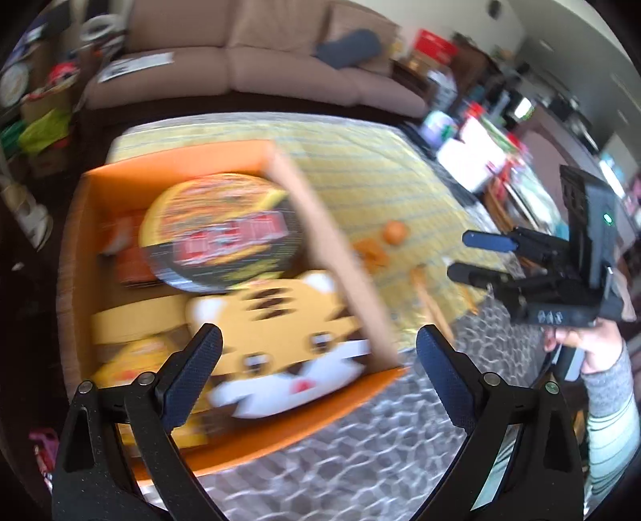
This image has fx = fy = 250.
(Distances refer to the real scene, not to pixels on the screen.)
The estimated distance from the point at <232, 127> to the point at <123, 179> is 290 millimeters.
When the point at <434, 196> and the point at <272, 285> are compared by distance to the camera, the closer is the point at <272, 285>.
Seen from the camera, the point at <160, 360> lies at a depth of 140 millimeters.
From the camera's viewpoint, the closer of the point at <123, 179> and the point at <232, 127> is the point at <123, 179>.
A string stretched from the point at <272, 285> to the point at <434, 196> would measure 489 millimeters.
